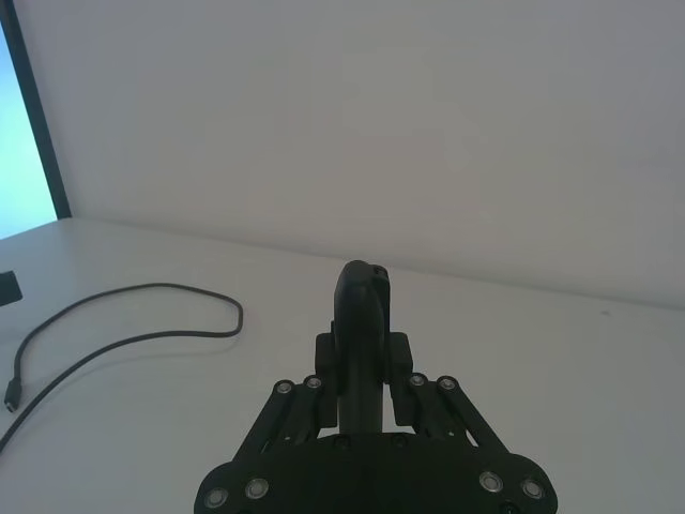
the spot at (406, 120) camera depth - 54 cm
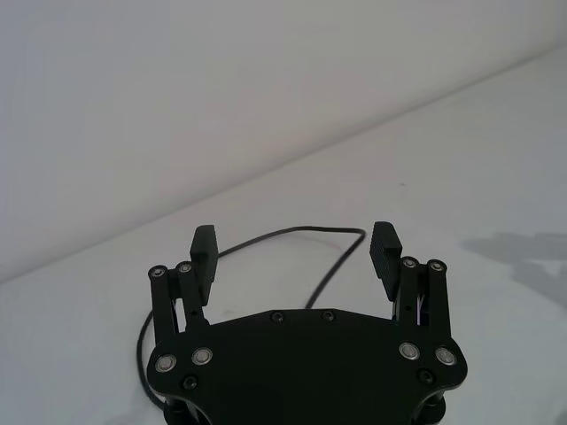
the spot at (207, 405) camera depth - 9 cm
